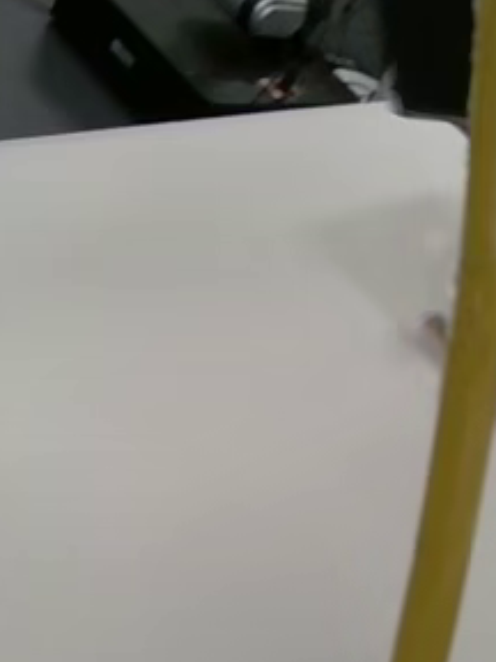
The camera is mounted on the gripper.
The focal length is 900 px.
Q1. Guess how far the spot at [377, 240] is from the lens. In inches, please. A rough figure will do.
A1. 30 in

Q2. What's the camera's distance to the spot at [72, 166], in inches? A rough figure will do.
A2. 25 in

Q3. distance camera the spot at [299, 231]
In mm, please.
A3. 717 mm

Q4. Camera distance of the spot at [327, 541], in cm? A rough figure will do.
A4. 49 cm

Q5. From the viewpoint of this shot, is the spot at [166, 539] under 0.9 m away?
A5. yes

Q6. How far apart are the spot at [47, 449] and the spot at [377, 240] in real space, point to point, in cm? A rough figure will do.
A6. 42 cm

